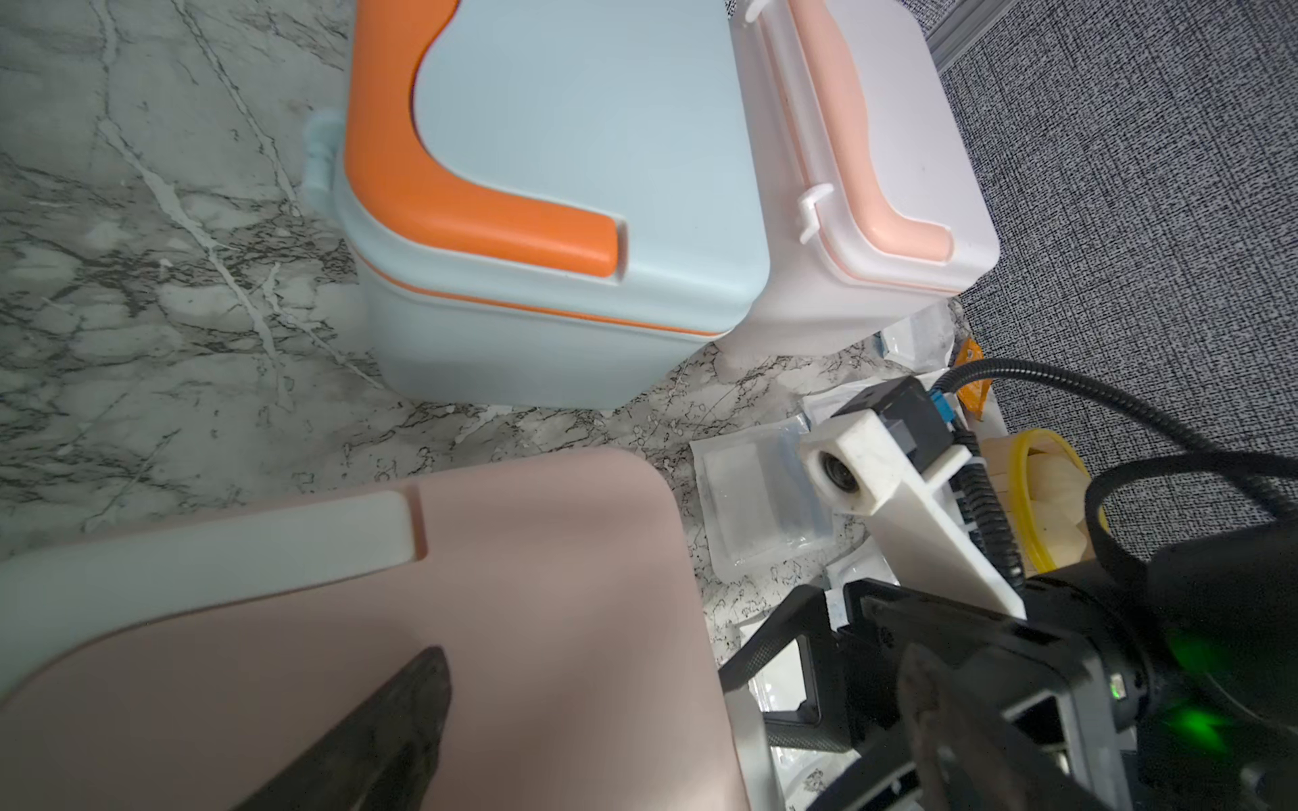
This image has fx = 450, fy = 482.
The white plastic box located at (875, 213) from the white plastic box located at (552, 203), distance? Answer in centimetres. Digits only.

18.2

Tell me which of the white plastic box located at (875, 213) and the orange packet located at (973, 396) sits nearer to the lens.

white plastic box

